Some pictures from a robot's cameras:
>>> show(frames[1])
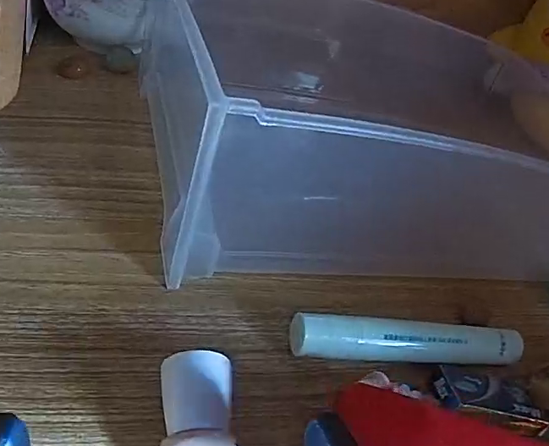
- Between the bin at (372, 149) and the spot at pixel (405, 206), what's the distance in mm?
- roughly 37 mm
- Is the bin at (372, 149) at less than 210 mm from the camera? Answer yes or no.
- yes
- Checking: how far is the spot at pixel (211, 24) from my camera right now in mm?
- roughly 282 mm
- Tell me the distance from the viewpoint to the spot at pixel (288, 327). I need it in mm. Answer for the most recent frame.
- roughly 189 mm
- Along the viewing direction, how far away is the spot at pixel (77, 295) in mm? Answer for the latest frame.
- roughly 170 mm
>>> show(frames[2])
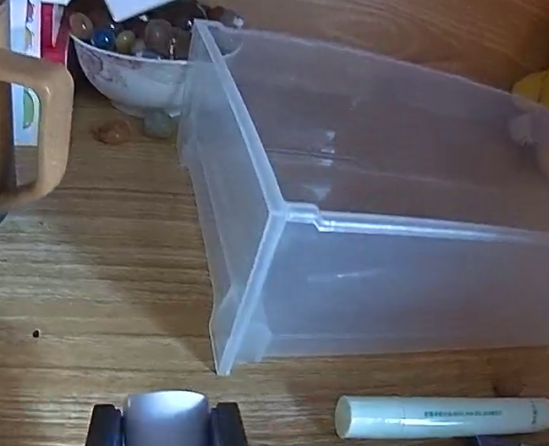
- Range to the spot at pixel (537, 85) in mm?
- roughly 433 mm
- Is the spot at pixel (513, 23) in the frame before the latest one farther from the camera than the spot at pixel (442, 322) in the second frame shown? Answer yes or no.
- yes
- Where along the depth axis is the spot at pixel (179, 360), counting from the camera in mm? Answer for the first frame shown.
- roughly 140 mm
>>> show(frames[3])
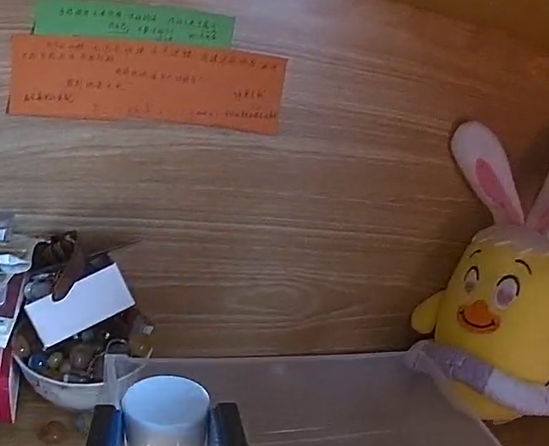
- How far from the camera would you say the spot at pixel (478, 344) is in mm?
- roughly 422 mm
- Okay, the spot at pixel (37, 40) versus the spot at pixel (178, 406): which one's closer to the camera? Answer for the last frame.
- the spot at pixel (178, 406)
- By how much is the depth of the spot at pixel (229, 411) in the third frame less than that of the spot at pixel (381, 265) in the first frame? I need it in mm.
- 104 mm
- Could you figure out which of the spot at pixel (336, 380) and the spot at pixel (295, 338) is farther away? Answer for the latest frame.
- the spot at pixel (295, 338)
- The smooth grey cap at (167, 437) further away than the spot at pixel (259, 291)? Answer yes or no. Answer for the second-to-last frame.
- no
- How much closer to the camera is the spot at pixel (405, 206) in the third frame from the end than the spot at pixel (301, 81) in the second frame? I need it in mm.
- 103 mm
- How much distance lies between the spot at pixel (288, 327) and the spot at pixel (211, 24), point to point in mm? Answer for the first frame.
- roughly 182 mm
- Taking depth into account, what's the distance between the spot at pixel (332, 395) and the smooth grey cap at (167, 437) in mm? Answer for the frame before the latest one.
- roughly 103 mm
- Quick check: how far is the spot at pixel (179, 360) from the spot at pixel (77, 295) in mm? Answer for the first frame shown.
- roughly 53 mm
